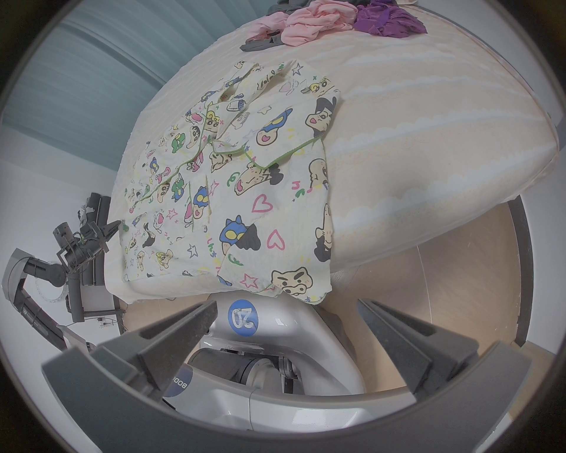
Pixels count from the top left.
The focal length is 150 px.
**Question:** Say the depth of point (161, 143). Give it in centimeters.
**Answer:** 31.6 centimeters.

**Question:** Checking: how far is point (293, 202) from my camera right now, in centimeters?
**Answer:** 15.3 centimeters.

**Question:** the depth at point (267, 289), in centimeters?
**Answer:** 18.8 centimeters.

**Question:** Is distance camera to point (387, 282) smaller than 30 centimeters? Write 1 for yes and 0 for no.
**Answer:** 0

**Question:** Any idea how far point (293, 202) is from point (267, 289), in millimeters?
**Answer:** 115 millimeters.

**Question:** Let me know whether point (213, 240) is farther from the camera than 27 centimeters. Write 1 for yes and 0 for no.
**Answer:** 0

